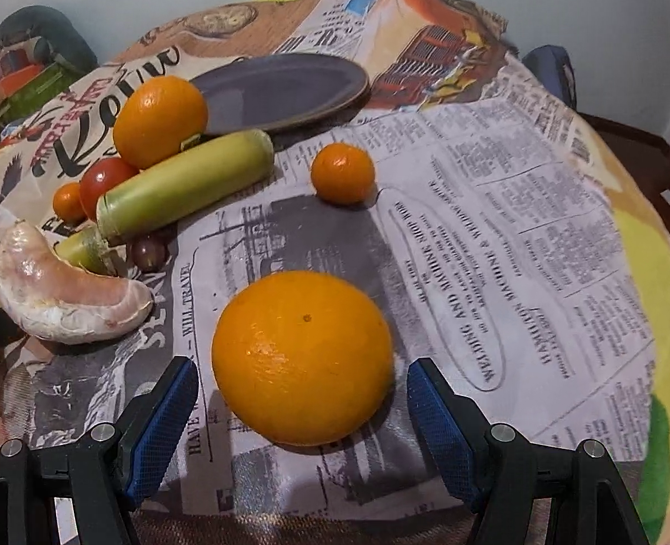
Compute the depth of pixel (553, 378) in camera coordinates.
12.0 cm
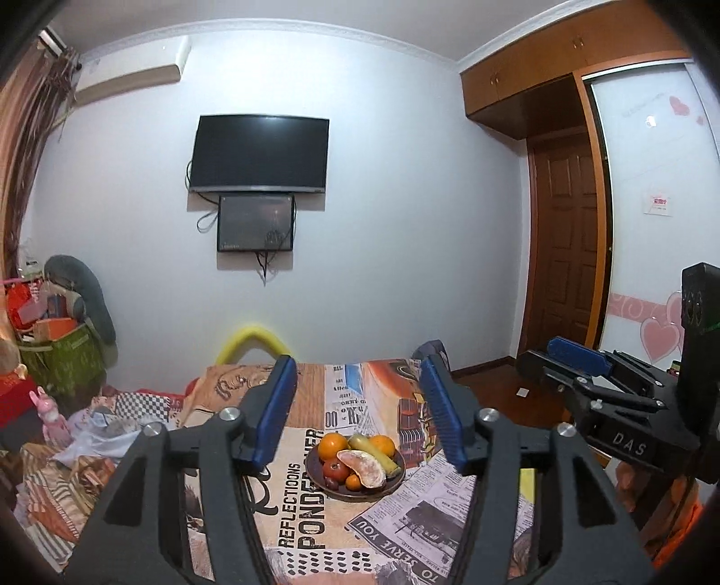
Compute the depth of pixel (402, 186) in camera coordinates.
161.0 cm
